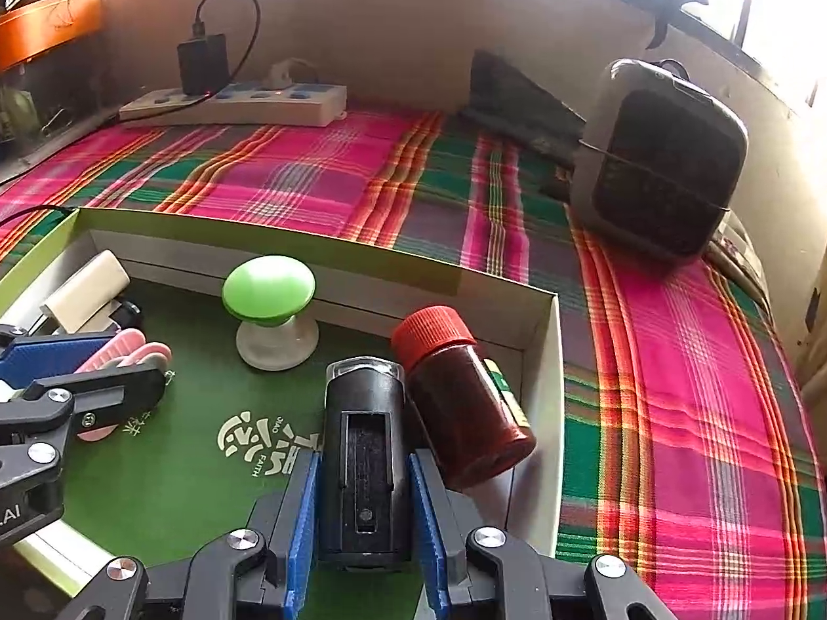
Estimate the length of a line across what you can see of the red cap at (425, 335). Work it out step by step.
True size ≈ 2.6 cm
Edges: (393, 350), (462, 320)
Size in the image = sqrt((462 - 393)^2 + (350 - 320)^2) = 75 px
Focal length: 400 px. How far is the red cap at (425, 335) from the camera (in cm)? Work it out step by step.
Depth = focal length * true size / size in the image = 400 * 2.6 / 75 = 13.9 cm
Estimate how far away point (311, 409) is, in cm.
14.6
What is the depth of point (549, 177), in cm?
29.5
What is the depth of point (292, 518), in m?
0.086
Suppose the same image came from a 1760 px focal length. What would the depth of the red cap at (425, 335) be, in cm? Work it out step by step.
Depth = focal length * true size / size in the image = 1760 * 2.6 / 75 = 61.0 cm
